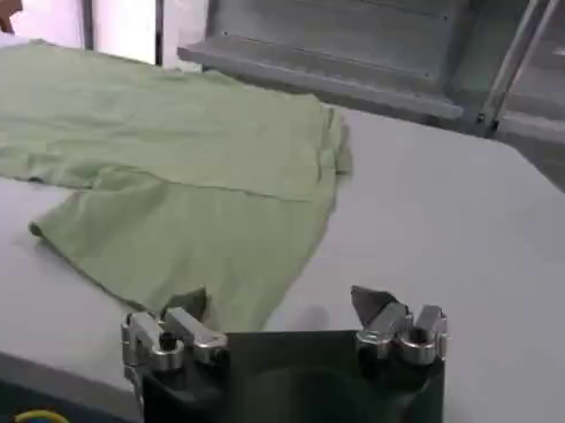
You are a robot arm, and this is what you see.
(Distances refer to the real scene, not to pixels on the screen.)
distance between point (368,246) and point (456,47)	135 centimetres.
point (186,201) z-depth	32 centimetres.
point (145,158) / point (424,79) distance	134 centimetres.
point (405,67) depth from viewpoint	146 centimetres.
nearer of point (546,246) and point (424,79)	Point (546,246).
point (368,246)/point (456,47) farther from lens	Point (456,47).
